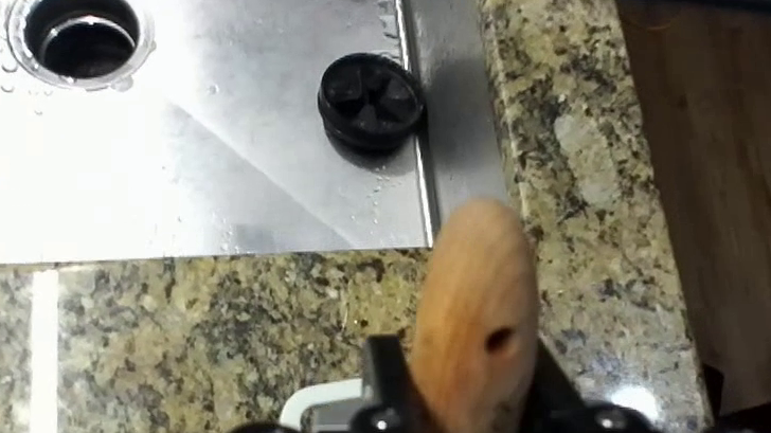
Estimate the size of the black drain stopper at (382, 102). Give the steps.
Real size ≈ 8.7 cm
Edges: (318, 102), (424, 102)
Apparent size = 424 − 318 = 106 px
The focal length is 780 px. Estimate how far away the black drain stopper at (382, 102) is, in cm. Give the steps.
Distance from the camera = focal length × real size / apparent size = 780 × 8.7 / 106 = 64.0 cm
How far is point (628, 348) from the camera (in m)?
0.439
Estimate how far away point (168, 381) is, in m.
0.401
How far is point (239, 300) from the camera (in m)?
0.418
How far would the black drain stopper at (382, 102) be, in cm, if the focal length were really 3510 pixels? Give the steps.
Distance from the camera = focal length × real size / apparent size = 3510 × 8.7 / 106 = 288.1 cm
